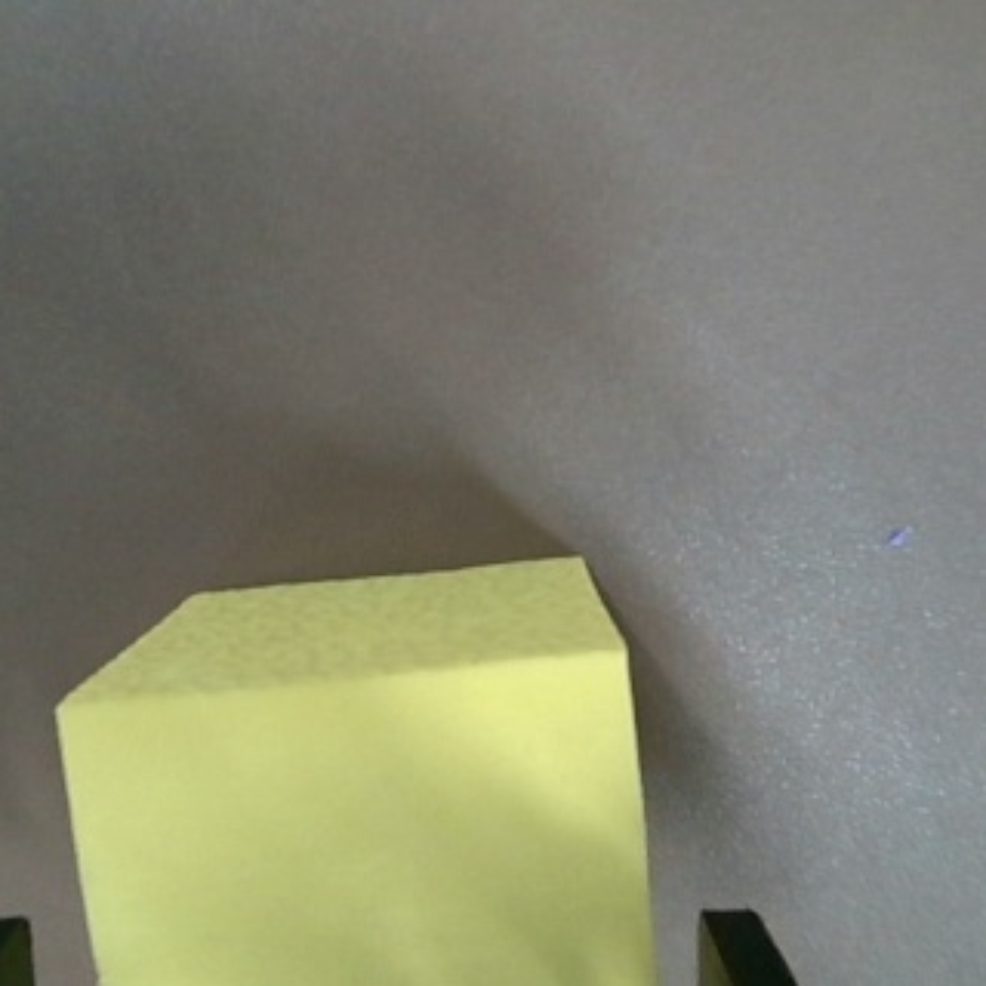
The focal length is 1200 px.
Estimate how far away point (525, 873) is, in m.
0.122
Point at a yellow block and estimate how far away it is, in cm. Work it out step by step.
Pixel: (358, 796)
Edge pixels: (91, 929), (646, 876)
Size in pixels = sqrt((646 - 91)^2 + (929 - 876)^2) = 558 px
True size: about 5.8 cm
Distance from the camera = focal length * true size / size in pixels = 1200 * 5.8 / 558 = 12.5 cm
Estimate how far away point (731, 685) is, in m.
0.180
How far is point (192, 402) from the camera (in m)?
0.177
